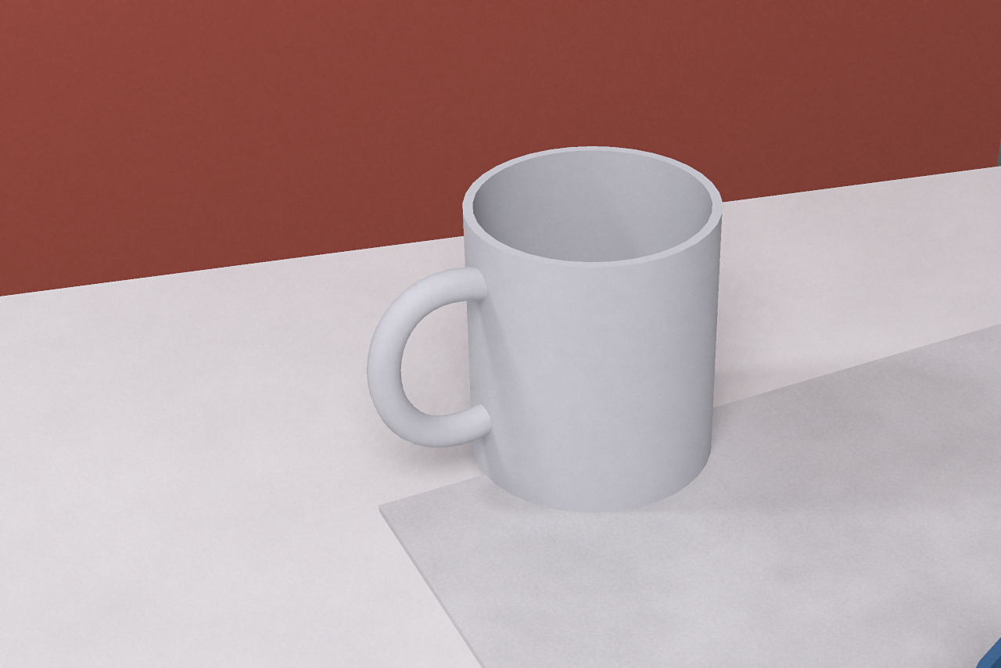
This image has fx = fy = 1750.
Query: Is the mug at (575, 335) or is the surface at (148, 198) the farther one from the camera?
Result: surface at (148, 198)
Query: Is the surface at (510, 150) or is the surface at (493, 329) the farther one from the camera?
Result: surface at (510, 150)
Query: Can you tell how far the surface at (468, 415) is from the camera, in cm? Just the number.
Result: 53.4
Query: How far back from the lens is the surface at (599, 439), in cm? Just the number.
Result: 51.7
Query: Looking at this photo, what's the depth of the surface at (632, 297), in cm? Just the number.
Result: 49.3
